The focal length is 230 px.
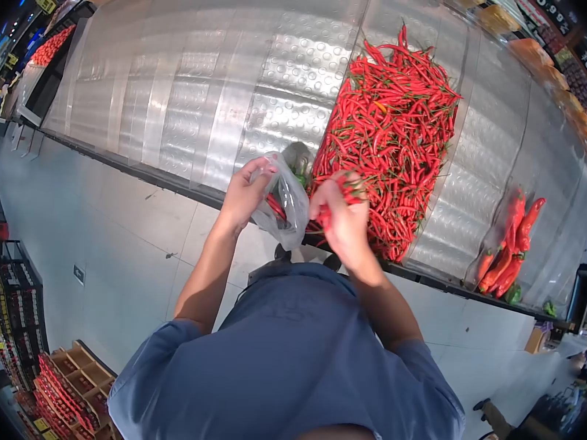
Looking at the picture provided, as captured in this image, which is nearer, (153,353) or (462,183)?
(153,353)

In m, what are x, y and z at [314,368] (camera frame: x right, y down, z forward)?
(0.023, 0.164, 0.209)

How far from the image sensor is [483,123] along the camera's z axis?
42.9 centimetres

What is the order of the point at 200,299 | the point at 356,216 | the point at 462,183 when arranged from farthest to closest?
1. the point at 462,183
2. the point at 200,299
3. the point at 356,216

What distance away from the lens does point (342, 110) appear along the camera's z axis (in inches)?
19.50

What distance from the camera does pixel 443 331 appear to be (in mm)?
1634

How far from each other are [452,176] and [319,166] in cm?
40.2

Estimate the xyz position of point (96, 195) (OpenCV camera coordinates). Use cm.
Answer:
(-189.4, -23.6, 154.0)

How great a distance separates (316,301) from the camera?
0.392 metres

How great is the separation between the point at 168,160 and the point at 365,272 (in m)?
0.719

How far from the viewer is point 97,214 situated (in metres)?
1.566

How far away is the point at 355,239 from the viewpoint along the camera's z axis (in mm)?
346

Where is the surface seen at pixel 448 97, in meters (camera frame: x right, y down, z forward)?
(0.399, -0.316, 0.415)

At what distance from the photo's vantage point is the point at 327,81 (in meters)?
0.513

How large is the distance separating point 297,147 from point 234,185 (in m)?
0.277

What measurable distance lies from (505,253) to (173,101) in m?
1.248

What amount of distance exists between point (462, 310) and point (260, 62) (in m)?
2.268

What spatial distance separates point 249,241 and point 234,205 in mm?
1322

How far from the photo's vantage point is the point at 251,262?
157.9cm

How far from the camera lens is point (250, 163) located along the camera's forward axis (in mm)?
412

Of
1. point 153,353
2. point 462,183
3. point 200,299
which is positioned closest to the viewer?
point 153,353

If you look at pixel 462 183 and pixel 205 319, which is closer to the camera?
pixel 205 319
